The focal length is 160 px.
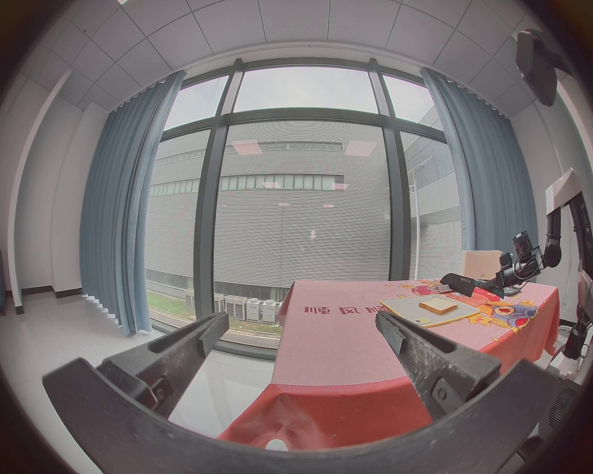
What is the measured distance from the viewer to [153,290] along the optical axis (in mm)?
1212

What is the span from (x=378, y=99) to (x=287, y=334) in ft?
6.253

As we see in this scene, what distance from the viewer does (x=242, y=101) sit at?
126.5 centimetres

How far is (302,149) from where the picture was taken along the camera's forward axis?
1.194 m

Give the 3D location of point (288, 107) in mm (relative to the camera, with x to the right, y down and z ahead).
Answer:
(-71, -1067, 1136)

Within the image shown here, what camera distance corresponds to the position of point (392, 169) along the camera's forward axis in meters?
1.099

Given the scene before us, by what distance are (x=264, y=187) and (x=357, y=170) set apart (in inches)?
28.83

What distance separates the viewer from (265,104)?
4.056ft

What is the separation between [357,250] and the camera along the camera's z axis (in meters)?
1.142

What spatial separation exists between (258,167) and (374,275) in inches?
48.05

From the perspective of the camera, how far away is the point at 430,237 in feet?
3.527

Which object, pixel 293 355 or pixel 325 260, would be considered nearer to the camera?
pixel 293 355

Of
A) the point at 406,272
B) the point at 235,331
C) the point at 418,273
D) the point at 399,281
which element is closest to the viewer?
the point at 399,281

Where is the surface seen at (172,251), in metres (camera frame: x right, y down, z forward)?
(-1.092, 0.147, 1.201)

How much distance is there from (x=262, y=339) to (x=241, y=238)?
842mm

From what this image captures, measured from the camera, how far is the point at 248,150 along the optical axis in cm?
122.7

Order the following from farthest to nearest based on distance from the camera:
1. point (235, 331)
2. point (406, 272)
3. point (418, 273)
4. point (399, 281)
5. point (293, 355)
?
1. point (235, 331)
2. point (418, 273)
3. point (406, 272)
4. point (399, 281)
5. point (293, 355)

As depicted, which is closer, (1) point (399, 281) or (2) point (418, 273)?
(1) point (399, 281)

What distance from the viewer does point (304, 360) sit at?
0.204 meters

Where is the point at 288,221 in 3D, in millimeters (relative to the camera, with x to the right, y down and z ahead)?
(-60, -100, 1182)

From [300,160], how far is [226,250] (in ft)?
2.973

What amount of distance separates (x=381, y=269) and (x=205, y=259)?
4.359ft

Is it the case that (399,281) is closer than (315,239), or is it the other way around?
(399,281)
